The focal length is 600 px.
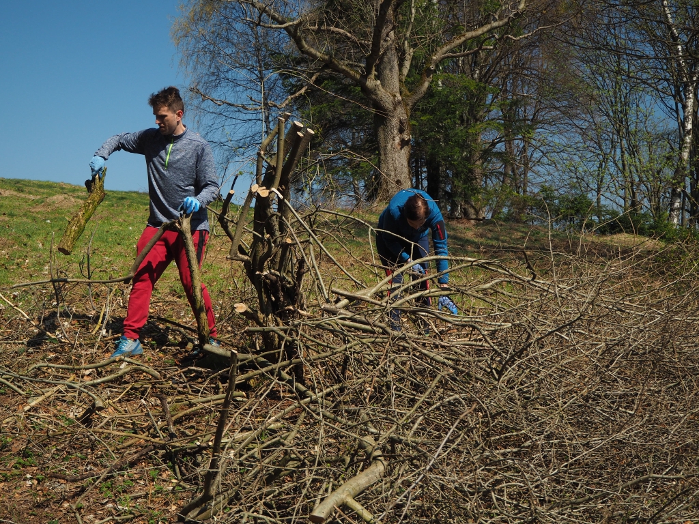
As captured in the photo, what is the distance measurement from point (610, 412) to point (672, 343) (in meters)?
0.73

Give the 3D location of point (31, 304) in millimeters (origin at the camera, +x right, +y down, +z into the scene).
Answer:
(-2870, 384, 5372)

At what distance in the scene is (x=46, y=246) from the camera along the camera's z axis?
793 cm

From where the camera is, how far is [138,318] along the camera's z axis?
14.2ft

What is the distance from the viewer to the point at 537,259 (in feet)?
14.6

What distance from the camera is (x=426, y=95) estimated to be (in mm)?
13954

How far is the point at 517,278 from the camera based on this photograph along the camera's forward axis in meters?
3.87

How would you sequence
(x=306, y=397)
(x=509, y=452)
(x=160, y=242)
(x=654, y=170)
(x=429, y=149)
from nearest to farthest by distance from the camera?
(x=509, y=452), (x=306, y=397), (x=160, y=242), (x=654, y=170), (x=429, y=149)

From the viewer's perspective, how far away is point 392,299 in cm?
332

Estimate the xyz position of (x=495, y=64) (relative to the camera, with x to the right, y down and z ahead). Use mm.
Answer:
(4192, -5686, 17273)

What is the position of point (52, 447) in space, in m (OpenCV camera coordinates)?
(-1.74, 1.08, 3.49)

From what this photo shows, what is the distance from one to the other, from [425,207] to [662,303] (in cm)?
184

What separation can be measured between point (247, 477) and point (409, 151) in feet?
35.2

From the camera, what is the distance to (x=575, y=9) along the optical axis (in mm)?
12881

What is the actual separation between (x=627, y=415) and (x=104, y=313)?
4112 mm

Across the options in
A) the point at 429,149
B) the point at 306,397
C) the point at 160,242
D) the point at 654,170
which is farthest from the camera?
the point at 429,149

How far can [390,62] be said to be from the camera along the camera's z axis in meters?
12.5

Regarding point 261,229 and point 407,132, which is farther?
point 407,132

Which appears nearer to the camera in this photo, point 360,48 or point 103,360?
point 103,360

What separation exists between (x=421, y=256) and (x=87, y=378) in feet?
8.78

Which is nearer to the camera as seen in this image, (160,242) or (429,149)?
(160,242)

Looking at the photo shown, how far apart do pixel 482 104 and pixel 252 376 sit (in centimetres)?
1174

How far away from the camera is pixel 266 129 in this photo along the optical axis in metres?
14.2
